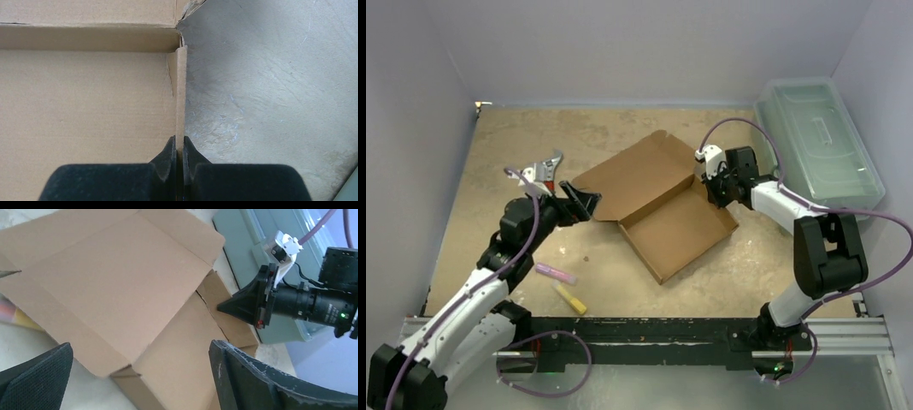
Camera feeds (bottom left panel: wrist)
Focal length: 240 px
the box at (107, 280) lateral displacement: left 62 millimeters
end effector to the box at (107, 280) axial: 168 millimeters
